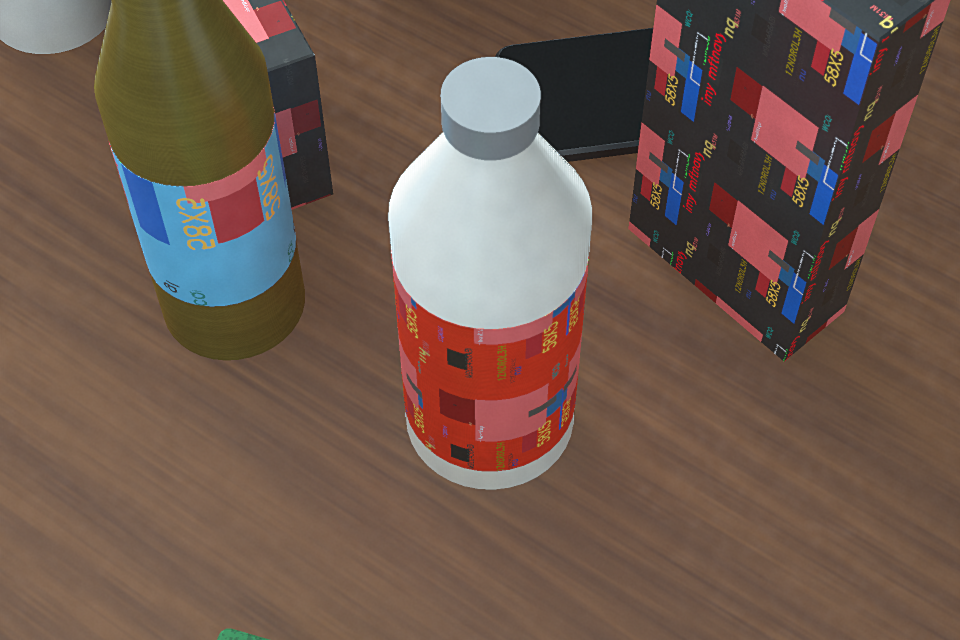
dist the bottle at x=490, y=283 to the point at x=42, y=204?
A: 27.7 cm
B: 55.6 cm
Answer: A: 27.7 cm
The bottle at x=490, y=283 is how far from the camera?
A: 50.0 cm
B: 91.7 cm
Answer: A: 50.0 cm
Quick one: the point at x=42, y=204 nearer the lens than the point at x=545, y=229?
A: No
B: Yes
Answer: A: No
Please identify which of the point at x=219, y=351 and the point at x=474, y=235 is nearest the camera.
A: the point at x=219, y=351
B: the point at x=474, y=235
Answer: B: the point at x=474, y=235
If I'm looking through this camera, how far away is the point at x=644, y=221?
A: 66.8 cm
B: 137.7 cm
C: 284.2 cm
D: 586.3 cm
Answer: A: 66.8 cm
The point at x=299, y=120 — depth?
A: 64.5 cm
B: 38.9 cm
Answer: A: 64.5 cm
What distance separates the point at x=683, y=348 from the camera?
A: 64.9 cm
B: 35.9 cm
C: 117.4 cm
Answer: A: 64.9 cm
